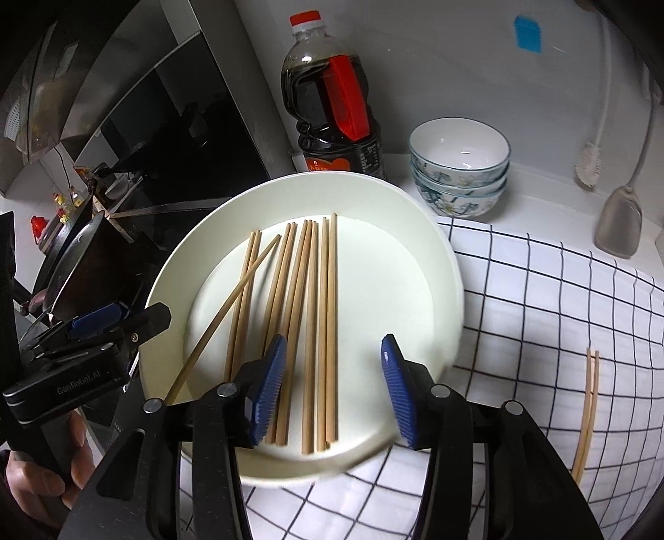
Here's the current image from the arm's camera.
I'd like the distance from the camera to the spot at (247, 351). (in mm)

228 millimetres

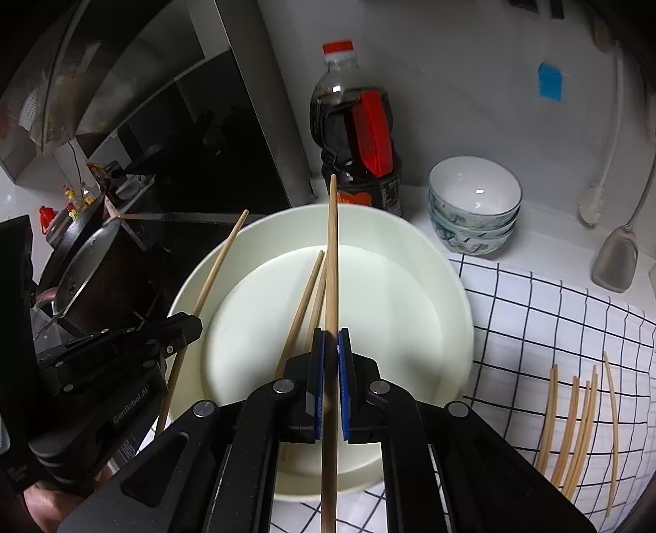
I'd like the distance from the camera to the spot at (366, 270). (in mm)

289 millimetres

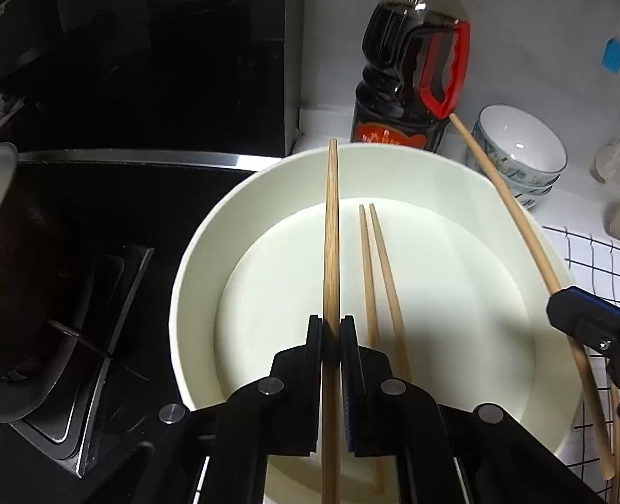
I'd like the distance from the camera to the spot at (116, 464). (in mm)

48 millimetres

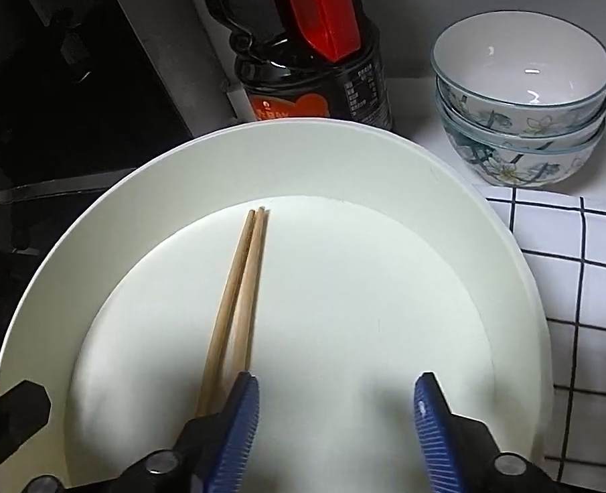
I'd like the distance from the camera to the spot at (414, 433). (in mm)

171 millimetres

